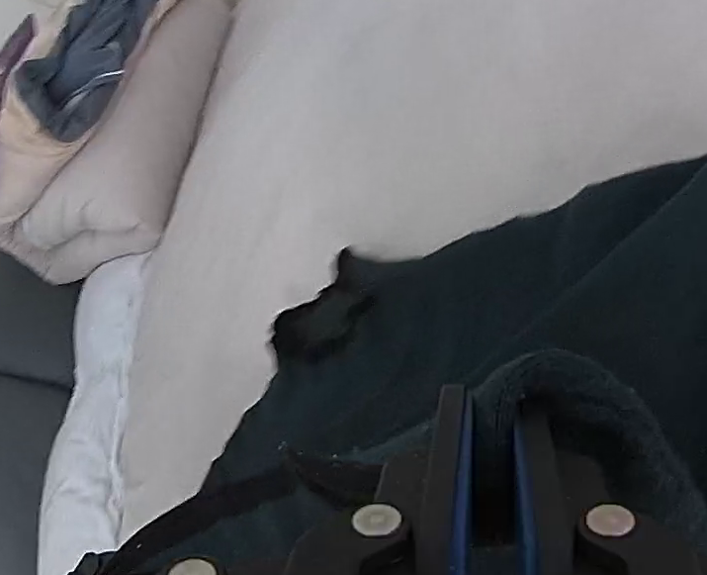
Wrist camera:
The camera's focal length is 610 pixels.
Comparing how far pixel (200, 30) and the neckline seen at (328, 317) are from the camera, the farther is pixel (200, 30).
When pixel (606, 140) and pixel (389, 138) are compared by camera distance, the farther is pixel (389, 138).
Measured from the camera, pixel (547, 187) is 23.6 centimetres away.
The distance between the camera and pixel (660, 95) comes out to 19.2 centimetres.
Between pixel (306, 568) and pixel (664, 75), the one more in the foreground is pixel (306, 568).
The 3D distance between pixel (547, 187) and the neckline seen at (328, 317) comes to 16.0 centimetres.
